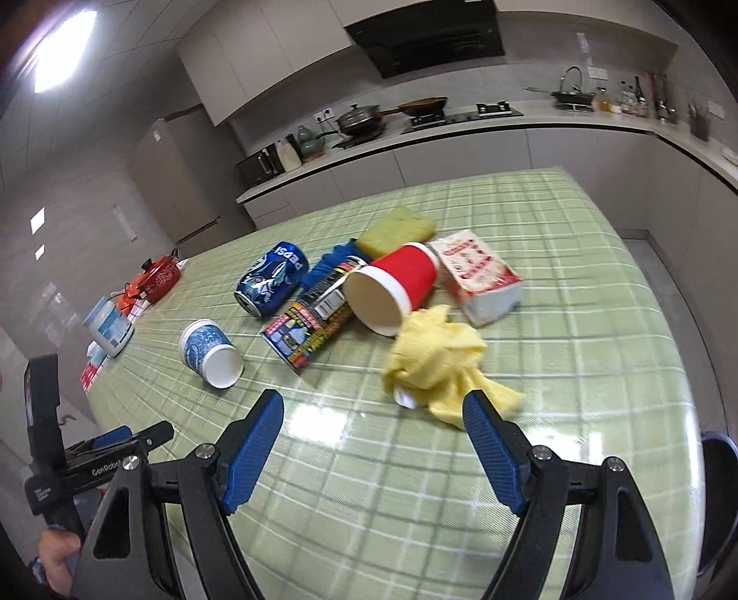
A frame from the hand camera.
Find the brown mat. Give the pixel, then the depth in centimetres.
not visible

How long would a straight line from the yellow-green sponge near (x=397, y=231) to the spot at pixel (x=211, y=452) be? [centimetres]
33.2 centimetres

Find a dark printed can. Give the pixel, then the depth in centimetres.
(x=309, y=328), 26.7 centimetres

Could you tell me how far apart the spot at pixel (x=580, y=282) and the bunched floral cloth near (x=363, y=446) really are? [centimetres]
bunched floral cloth not visible

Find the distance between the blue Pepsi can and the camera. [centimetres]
35.9 centimetres

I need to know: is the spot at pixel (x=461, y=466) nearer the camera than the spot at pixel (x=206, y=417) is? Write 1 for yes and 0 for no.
1

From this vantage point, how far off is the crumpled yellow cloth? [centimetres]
17.8 centimetres

